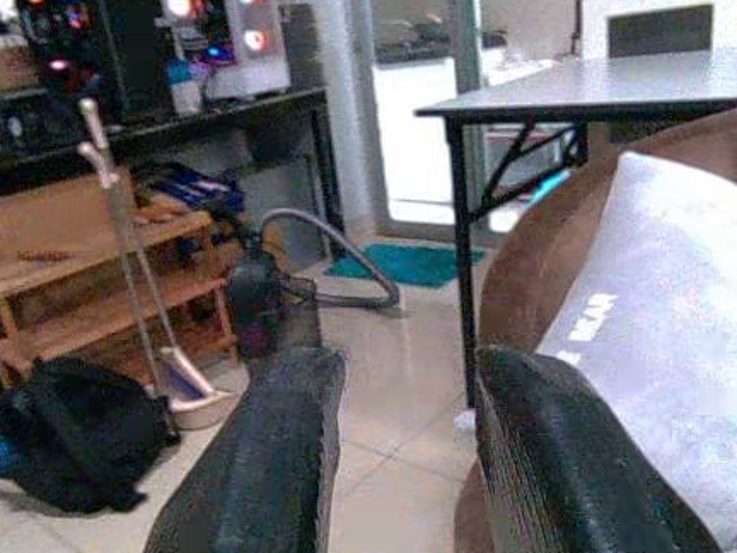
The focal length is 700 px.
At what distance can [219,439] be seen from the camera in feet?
0.26

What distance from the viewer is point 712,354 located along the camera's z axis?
2.058 feet

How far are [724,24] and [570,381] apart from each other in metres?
1.69

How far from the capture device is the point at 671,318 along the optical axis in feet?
2.12

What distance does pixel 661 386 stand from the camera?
613 mm

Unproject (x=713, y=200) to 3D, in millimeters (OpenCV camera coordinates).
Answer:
(360, -79, 736)

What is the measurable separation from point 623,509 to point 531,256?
0.78 metres

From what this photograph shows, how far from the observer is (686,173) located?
2.539 feet

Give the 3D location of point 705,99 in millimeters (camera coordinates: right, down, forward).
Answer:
(481, -252, 1013)

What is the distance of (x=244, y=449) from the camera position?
2.71 inches

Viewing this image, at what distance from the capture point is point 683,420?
0.60 m

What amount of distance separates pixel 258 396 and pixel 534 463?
0.103ft

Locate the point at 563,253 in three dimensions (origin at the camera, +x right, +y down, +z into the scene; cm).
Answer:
(22.3, -2.6, 80.2)

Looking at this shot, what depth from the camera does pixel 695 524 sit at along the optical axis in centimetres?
6.6

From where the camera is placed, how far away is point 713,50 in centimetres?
151.8

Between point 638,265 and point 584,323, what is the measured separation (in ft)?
0.27

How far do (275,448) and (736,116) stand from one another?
976 mm

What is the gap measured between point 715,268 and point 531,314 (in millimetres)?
194
